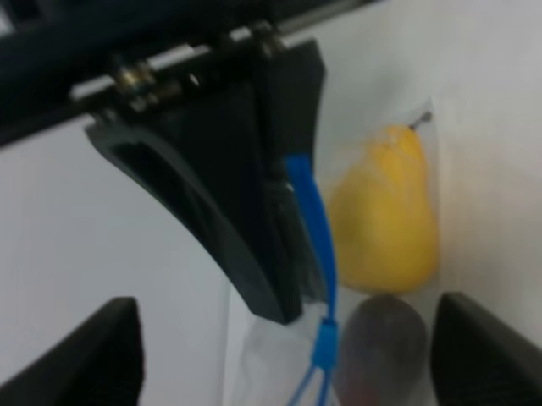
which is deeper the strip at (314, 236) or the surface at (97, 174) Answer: The surface at (97, 174).
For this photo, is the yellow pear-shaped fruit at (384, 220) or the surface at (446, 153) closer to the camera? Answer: The yellow pear-shaped fruit at (384, 220).
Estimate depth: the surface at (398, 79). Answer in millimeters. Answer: 310 mm.
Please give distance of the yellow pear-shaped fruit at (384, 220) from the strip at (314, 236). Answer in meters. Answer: 0.120 m.
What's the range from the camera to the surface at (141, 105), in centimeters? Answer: 11.3 cm.
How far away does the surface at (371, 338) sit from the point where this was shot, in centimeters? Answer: 26.9 cm.
